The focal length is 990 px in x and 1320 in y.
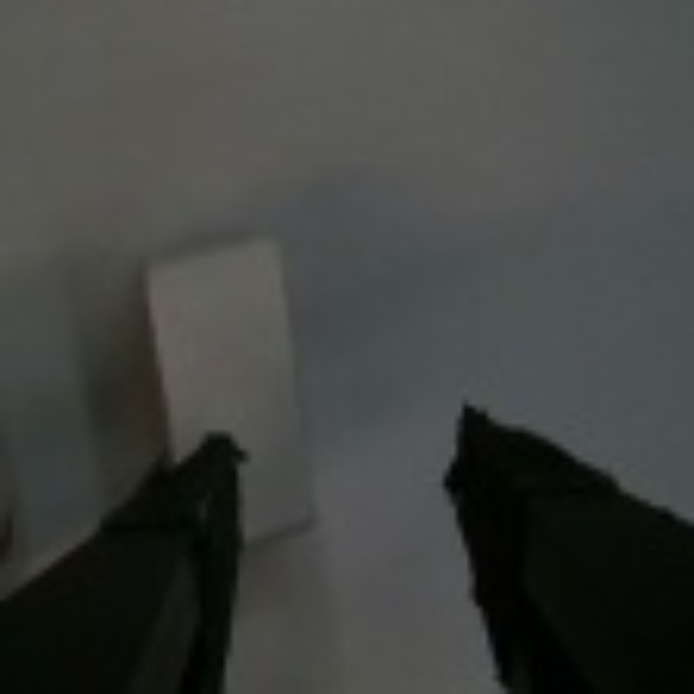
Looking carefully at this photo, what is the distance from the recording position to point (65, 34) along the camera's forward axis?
0.17 metres

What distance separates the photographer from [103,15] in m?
0.17

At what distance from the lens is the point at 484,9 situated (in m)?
0.18

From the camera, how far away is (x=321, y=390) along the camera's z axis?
7.08 inches

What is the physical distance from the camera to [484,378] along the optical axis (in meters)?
0.18

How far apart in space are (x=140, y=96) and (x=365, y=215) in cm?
4.3

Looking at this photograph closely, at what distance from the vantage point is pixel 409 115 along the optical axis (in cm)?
18.0

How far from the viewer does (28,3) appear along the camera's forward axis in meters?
0.17

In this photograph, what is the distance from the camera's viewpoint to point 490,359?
18.5cm

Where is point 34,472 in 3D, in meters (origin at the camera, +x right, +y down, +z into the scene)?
(-0.055, 0.017, 0.172)

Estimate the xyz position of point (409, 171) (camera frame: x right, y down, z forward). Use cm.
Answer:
(1.1, -2.4, 18.0)

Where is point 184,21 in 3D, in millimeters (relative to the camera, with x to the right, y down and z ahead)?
(-29, -43, 172)

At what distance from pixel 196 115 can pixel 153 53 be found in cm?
1.1

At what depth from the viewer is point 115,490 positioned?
17.5 centimetres
